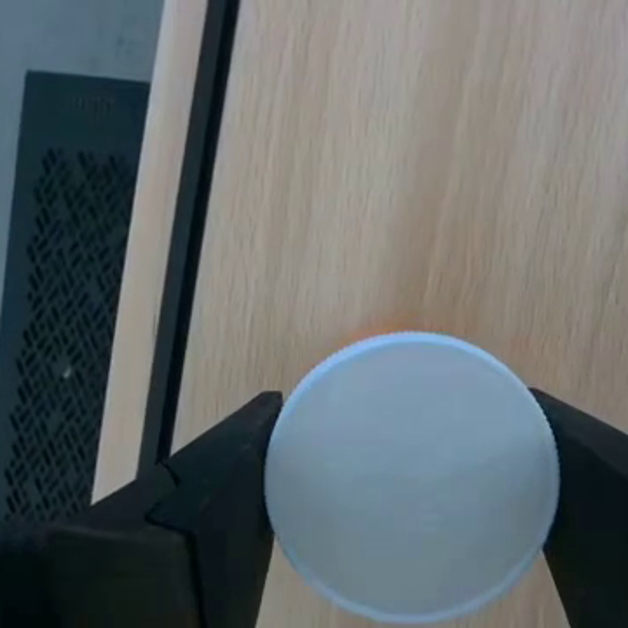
How far away from the fingertips is the orange bottle at pixel x=409, y=452? Reply in plain English. -> The orange bottle at pixel x=409, y=452 is 2.5 cm away.
